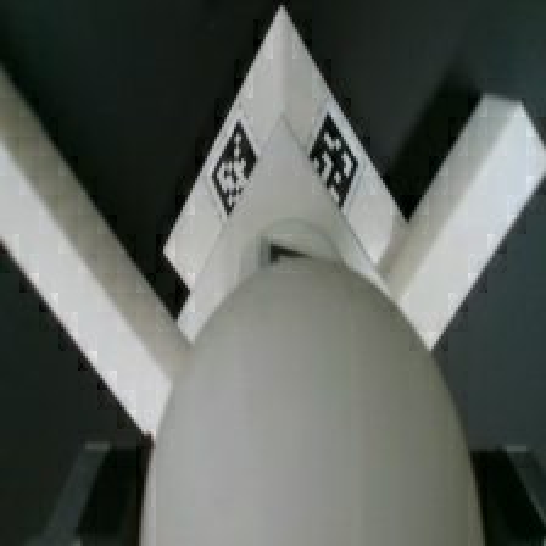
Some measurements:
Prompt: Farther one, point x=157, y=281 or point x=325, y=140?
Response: Point x=157, y=281

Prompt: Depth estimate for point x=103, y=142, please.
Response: 191 mm

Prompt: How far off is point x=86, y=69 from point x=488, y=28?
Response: 189 mm

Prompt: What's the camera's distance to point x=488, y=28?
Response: 178 mm

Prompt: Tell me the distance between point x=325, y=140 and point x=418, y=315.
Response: 60 mm

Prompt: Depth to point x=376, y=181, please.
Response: 180 mm

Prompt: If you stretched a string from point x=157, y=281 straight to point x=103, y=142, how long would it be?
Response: 46 mm

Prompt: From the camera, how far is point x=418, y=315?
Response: 170 mm

